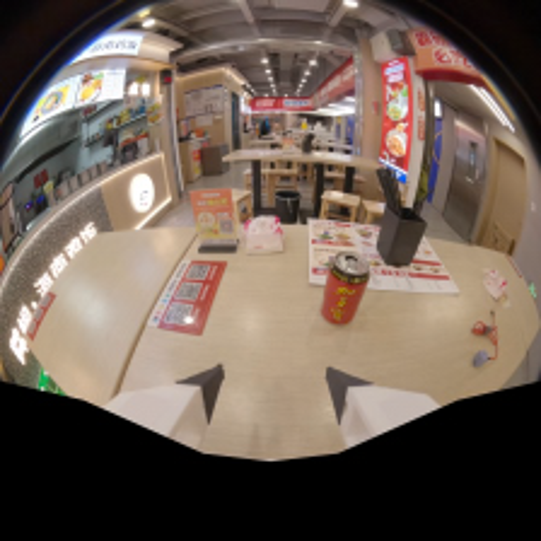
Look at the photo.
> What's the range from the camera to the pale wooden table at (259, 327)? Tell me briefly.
About 33.9 cm from the camera.
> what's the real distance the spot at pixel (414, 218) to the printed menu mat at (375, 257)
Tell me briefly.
14.6 cm or so.
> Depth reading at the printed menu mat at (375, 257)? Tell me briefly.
That's 48.2 cm.
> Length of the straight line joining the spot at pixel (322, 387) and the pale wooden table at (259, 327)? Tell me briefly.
They're about 14.1 cm apart.
